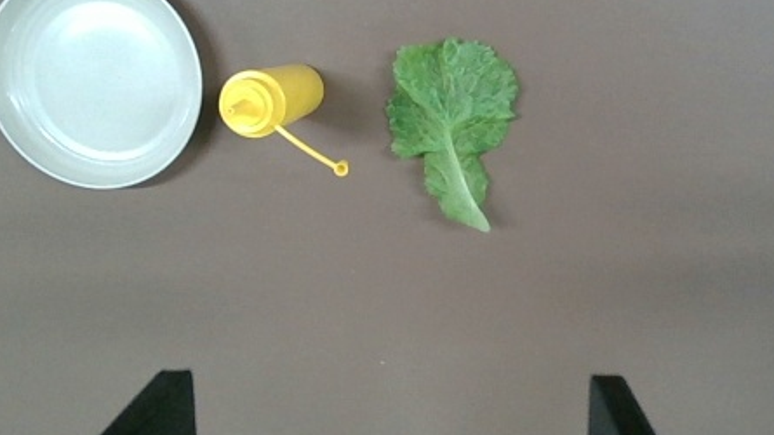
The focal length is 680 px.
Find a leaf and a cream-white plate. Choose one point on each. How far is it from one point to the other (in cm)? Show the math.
Leaf: at (451, 115), depth ≈ 58.7 cm
Cream-white plate: at (93, 72), depth ≈ 61.2 cm
Difference across the image ≈ 33.0 cm
Depth difference = 61.2 − 58.7 = 2.5 cm
Total distance = √(difference across the image² + depth difference²) = √(33.0² + 2.5²) = 33.1 cm
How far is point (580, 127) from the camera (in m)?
0.610
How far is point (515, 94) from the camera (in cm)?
60.6
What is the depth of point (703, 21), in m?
0.589
